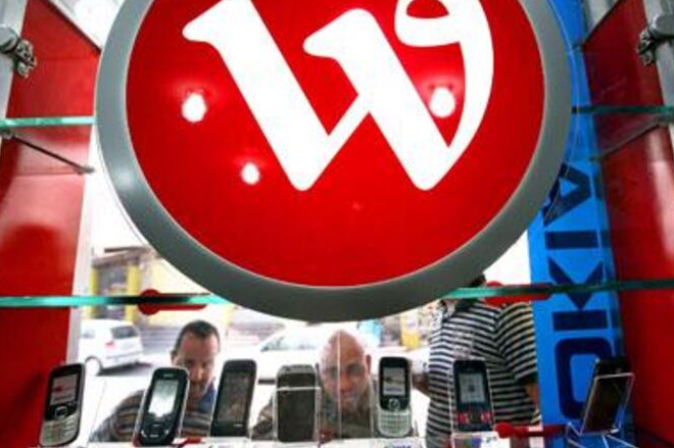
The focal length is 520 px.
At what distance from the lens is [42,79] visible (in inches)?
40.4

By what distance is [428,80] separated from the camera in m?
0.76

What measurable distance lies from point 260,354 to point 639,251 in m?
0.76

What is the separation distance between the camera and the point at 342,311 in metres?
0.70

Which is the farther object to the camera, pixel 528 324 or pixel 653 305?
pixel 528 324

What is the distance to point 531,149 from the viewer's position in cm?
74

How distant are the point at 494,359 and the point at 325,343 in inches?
17.8

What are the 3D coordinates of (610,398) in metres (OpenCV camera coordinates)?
(0.47, 0.30, 0.88)

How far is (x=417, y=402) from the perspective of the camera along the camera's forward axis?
103 centimetres

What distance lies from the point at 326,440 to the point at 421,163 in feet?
1.82

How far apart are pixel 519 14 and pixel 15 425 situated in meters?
1.10

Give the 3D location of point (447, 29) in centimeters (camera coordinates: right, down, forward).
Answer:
(17, -29, 78)

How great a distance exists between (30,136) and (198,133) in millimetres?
429

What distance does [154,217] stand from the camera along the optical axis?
0.72 meters

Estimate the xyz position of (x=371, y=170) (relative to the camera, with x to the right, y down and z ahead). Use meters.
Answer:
(0.05, -0.07, 0.73)

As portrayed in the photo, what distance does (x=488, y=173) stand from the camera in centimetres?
73

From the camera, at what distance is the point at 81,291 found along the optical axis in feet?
3.72

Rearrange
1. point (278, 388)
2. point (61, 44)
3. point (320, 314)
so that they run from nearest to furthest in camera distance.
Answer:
point (320, 314)
point (278, 388)
point (61, 44)

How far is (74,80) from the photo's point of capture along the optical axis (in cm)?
113

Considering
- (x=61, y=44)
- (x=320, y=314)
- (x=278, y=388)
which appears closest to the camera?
(x=320, y=314)

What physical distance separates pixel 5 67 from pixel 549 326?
1.27 meters

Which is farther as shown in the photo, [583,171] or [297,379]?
[583,171]

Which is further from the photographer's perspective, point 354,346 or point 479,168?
point 354,346
